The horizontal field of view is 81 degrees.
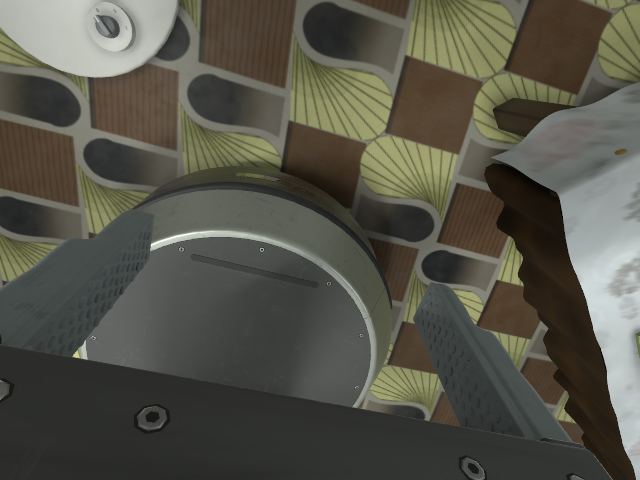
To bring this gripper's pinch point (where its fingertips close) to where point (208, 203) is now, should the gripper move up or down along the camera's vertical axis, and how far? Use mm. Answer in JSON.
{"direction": "up", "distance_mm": 66}

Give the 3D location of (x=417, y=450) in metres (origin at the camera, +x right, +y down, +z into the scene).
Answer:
(0.016, 0.034, 0.061)

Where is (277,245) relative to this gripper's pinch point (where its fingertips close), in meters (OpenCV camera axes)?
(-0.050, -0.005, 0.383)

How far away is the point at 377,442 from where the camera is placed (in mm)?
60

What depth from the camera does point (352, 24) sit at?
0.647 m

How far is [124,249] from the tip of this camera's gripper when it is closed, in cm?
6.2

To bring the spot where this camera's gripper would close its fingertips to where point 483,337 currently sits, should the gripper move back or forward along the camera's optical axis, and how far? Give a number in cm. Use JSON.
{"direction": "back", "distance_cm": 2.7}

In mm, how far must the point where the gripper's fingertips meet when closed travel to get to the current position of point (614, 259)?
379

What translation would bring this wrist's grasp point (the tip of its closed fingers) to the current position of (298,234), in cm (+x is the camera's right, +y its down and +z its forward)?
(-2.1, -2.0, 39.8)

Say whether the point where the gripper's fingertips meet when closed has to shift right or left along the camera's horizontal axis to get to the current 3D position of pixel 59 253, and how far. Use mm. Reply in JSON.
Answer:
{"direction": "left", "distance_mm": 59}

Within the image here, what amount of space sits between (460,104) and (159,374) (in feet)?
2.506

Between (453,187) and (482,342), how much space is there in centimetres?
70.7

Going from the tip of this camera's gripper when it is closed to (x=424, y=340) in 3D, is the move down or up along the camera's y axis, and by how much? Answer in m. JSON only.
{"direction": "down", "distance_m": 0.027}

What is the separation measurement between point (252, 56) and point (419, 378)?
0.853 metres

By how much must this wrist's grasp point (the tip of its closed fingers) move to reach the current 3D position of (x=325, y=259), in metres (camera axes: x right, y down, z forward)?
(0.018, 0.016, 0.401)

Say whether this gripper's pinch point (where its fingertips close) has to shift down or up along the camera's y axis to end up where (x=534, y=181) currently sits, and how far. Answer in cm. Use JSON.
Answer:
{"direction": "up", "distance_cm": 7.5}

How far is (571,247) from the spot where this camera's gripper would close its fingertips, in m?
0.336

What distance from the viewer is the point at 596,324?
41.0cm

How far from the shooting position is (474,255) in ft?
2.777

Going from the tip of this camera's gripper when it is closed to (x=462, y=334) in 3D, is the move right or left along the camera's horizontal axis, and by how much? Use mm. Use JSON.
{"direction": "right", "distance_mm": 58}
